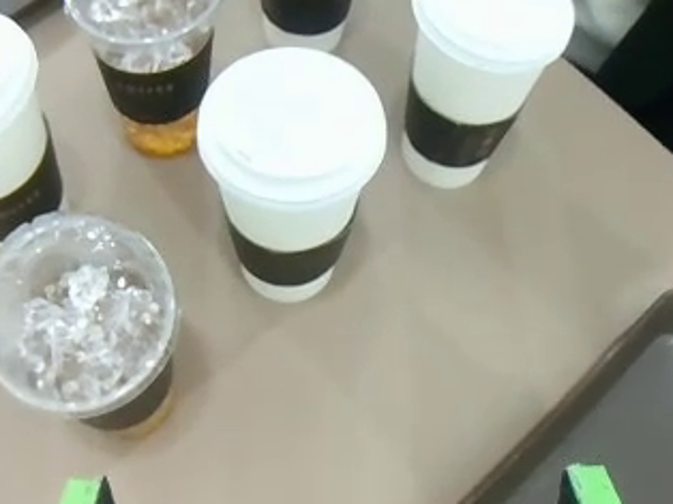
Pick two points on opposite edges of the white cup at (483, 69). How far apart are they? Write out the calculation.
Real span ≈ 7.4 cm
Edges: (418, 25), (525, 98)
Span in the image = sqrt((525 - 418)^2 + (98 - 25)^2) = 130 px
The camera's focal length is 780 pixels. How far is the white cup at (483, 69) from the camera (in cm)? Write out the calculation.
Distance = focal length * real span / span in the image = 780 * 7.4 / 130 = 44.4 cm
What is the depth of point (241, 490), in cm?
43.4
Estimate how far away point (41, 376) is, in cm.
29.7
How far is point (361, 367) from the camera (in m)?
0.478
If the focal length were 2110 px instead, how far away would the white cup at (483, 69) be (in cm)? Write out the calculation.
Distance = focal length * real span / span in the image = 2110 * 7.4 / 130 = 120.1 cm
